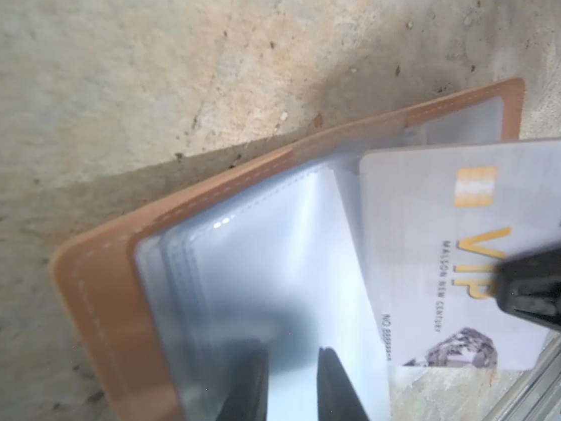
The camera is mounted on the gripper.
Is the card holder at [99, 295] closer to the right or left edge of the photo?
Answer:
left
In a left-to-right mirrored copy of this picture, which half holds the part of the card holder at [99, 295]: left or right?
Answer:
right
